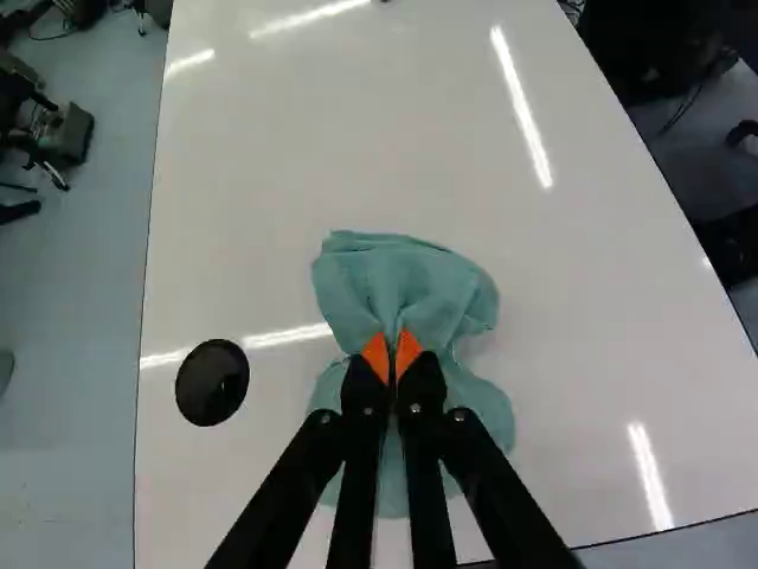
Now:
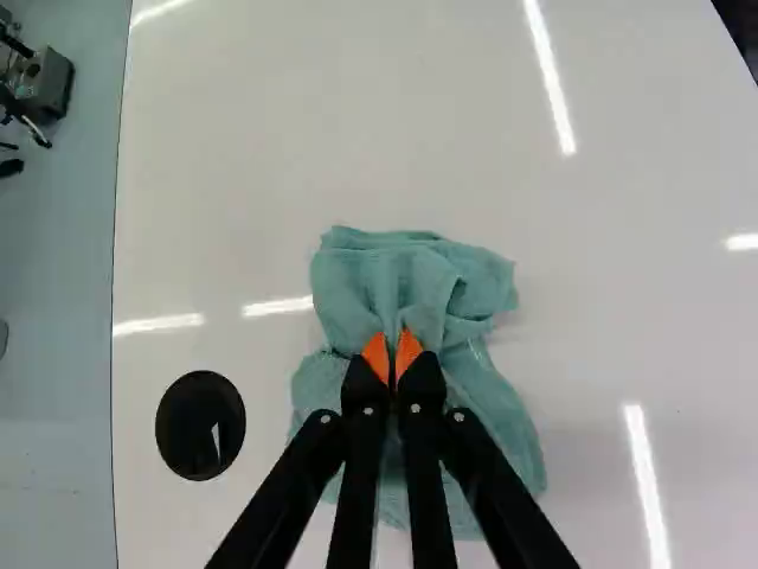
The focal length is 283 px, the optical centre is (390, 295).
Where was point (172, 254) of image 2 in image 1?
[196, 254]
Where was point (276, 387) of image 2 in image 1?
[274, 347]
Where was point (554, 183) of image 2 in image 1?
[476, 192]
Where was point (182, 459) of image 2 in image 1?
[197, 409]
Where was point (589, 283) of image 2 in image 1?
[502, 259]
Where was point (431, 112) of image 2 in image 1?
[390, 148]
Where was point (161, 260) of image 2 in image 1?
[187, 259]
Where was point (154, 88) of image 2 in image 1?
[185, 136]
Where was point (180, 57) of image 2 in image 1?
[206, 114]
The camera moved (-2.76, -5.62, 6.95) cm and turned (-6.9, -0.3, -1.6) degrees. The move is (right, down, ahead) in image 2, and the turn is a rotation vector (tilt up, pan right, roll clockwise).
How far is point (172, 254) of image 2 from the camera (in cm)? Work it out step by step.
Match in image 1: (196, 254)
Lens distortion: small
With the camera's turn undone = (196, 254) rotated by (6.9, 0.3, 1.6) degrees = (195, 213)
Disparity in y = 213 - 254 = -41 px
Pixels from centre = 213 - 295 = -82 px
Depth = (focal length * move down - pixels from centre * move ahead) / disparity = (283 * (-5.62) - (-82) * 6.95) / (-41) = (-1590.46 - (-569.9)) / (-41) = -1020.56 / (-41) = 24.9 cm
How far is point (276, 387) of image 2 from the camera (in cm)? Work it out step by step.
Match in image 1: (274, 347)
Lens distortion: small
With the camera's turn undone = (274, 347) rotated by (6.9, 0.3, 1.6) degrees = (276, 309)
Disparity in y = 309 - 387 = -78 px
Pixels from centre = 309 - 295 = 14 px
Depth = (focal length * move down - pixels from centre * move ahead) / disparity = (283 * (-5.62) - 14 * 6.95) / (-78) = (-1590.46 - 97.3) / (-78) = -1687.76 / (-78) = 21.6 cm
